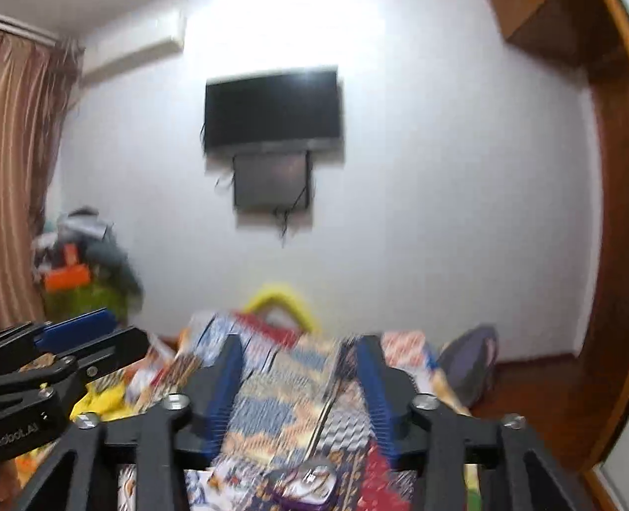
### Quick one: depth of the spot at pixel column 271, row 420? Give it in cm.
50.2 cm

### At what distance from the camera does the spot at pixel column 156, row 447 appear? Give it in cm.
5.6 cm

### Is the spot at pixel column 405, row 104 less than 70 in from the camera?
yep

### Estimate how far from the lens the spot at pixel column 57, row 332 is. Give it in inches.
5.2 in

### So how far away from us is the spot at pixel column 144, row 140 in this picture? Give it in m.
1.594 m

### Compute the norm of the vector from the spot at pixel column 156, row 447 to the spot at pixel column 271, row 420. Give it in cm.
51.6 cm

